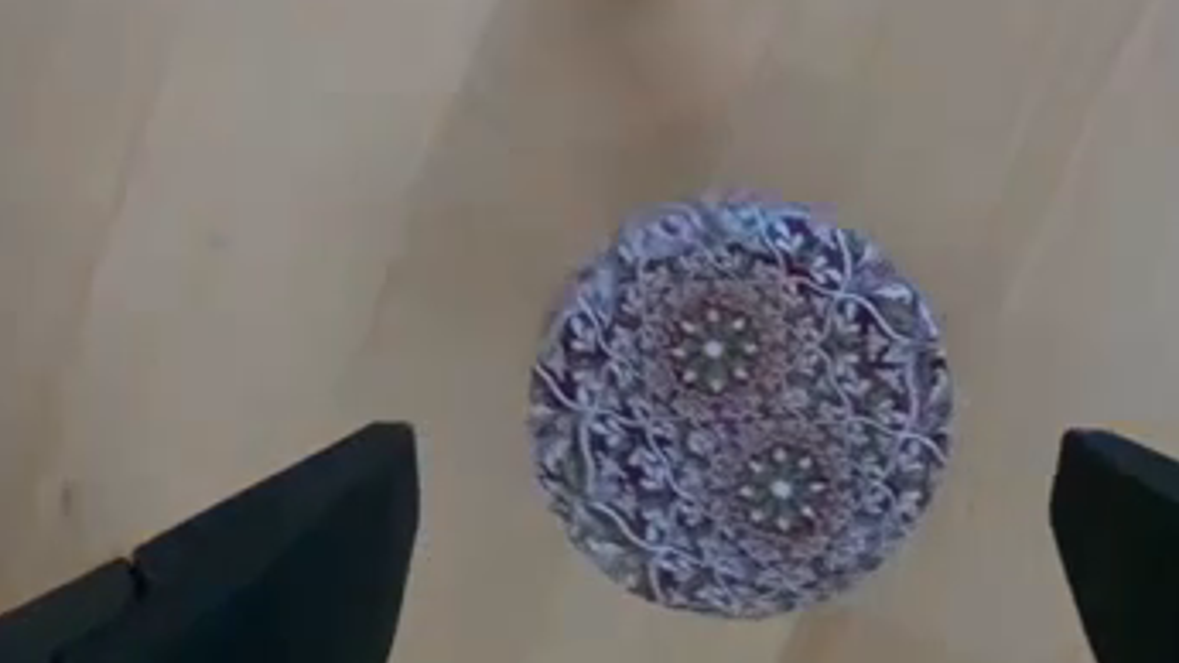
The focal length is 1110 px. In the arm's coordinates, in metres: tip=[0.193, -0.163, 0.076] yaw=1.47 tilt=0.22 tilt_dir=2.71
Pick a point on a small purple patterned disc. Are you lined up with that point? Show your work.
Small purple patterned disc: pixel (743, 398)
Going straight down, the gripper lands at: (674, 364)
Gap right in the image ≈ 0.011 m
Gap up in the image ≈ -0.005 m
Image right, in the arm's axes = (cos(yaw), sin(yaw)) = (cos(1.47), sin(1.47)) = (0.101, 0.995)
Image up, in the arm's axes = (-sin(yaw), cos(yaw)) = (-0.995, 0.101)
Move = gap right * image right + gap up * image up = 0.011 * (0.101, 0.995) + (-0.005) * (-0.995, 0.101) = (0.006, 0.010) m
Goal = tip + move = (0.193, -0.163) + (0.006, 0.010) = (0.199, -0.153) m
Length of the move = sqrt(0.006^2 + 0.010^2) = 0.012 m
Lined up (within 0.02 m)? 0.012 < 0.02, so yes
